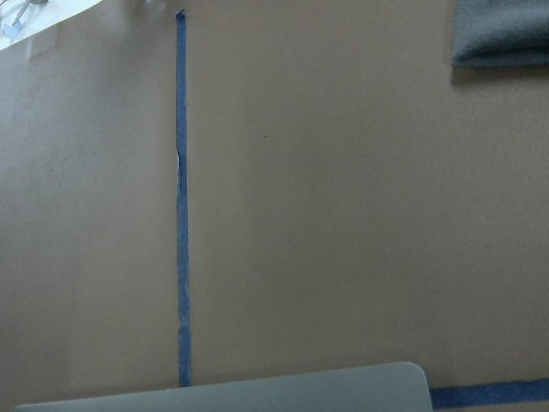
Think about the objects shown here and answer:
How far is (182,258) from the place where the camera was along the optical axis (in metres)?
0.347

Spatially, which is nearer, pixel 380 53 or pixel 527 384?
pixel 527 384

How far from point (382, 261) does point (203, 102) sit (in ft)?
0.663

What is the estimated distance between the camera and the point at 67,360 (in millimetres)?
362

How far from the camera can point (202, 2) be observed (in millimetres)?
426

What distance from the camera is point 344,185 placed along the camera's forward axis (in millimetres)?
310

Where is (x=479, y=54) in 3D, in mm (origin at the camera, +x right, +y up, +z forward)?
(128, 94, 285)

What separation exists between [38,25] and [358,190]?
2.100ft

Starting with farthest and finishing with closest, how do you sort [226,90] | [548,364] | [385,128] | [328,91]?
[226,90]
[328,91]
[385,128]
[548,364]

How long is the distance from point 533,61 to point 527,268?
12.5cm

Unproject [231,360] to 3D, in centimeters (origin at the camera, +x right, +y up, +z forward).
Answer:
(-2.8, -10.0, 30.5)

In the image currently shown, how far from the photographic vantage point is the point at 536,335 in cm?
23.8

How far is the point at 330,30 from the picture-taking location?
35.5 centimetres

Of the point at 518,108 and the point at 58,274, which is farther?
the point at 58,274

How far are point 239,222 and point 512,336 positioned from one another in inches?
7.29

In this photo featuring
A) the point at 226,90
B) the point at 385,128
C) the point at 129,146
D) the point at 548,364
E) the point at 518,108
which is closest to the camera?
the point at 548,364

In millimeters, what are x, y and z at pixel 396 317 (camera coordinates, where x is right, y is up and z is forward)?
(71, -65, 270)

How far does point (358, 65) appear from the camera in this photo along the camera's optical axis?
33.5cm

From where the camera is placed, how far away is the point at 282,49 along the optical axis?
369mm

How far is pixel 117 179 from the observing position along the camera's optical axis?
40.1 centimetres

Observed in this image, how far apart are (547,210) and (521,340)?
2.87 inches

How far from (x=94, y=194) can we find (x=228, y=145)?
134 mm

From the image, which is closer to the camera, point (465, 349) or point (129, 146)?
point (465, 349)
